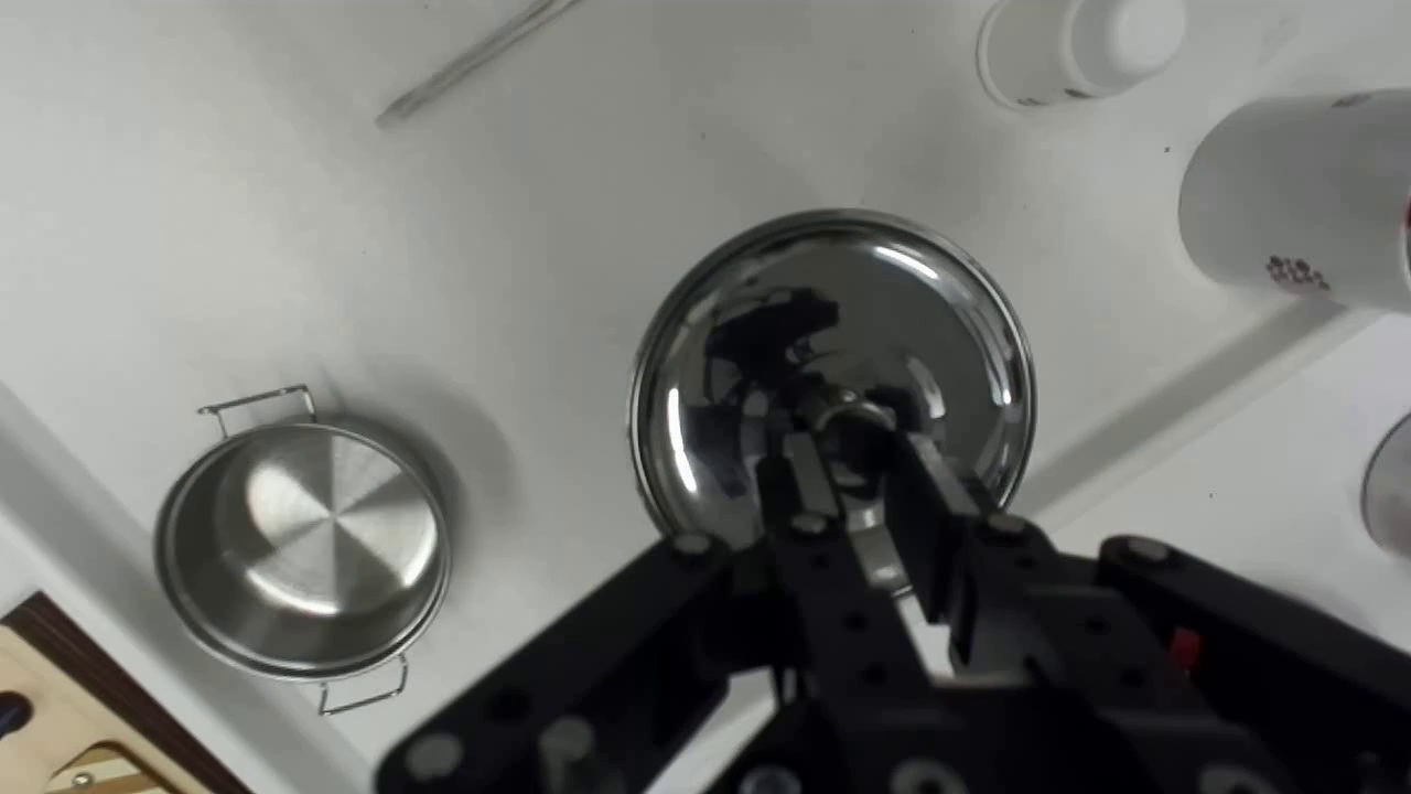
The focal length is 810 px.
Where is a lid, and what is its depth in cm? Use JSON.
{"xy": [840, 315], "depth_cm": 18.4}
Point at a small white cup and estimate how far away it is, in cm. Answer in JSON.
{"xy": [1295, 189], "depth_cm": 30.1}
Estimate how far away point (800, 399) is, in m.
0.183
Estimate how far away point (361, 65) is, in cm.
28.2
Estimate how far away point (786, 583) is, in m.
0.110
